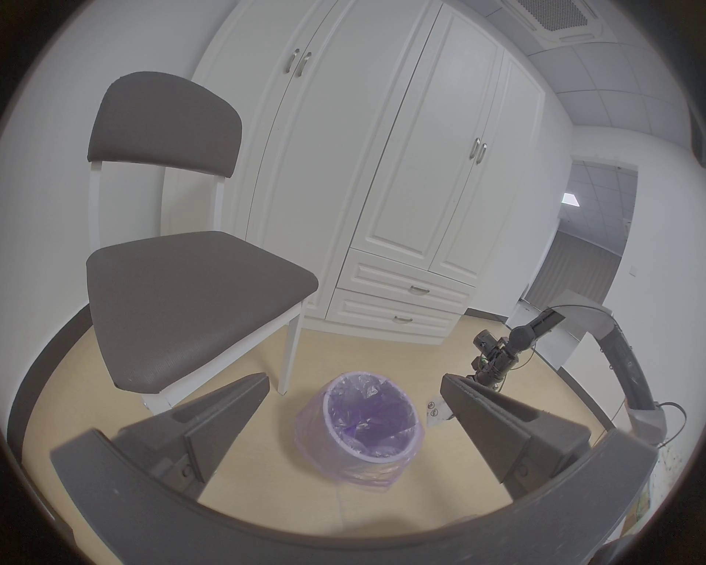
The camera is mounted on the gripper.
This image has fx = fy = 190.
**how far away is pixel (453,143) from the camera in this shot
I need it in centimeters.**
61.9 cm.

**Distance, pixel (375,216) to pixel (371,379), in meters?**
0.569 m.

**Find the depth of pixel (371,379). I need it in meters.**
0.465 m.

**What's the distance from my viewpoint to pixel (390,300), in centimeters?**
90.9 cm.

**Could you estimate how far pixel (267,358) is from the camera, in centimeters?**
67.5 cm.

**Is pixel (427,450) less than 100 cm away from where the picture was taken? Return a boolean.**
True

